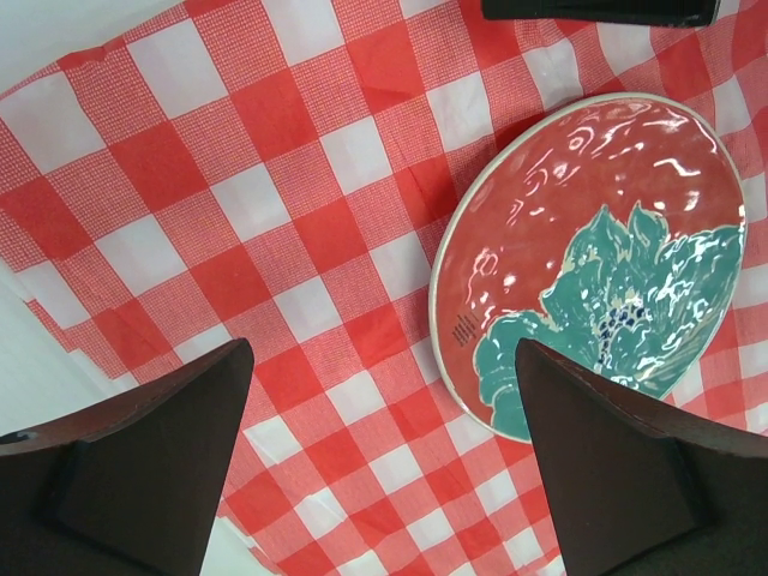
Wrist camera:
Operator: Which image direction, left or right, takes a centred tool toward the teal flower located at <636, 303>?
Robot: right
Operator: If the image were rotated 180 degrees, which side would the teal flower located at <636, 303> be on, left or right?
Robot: left
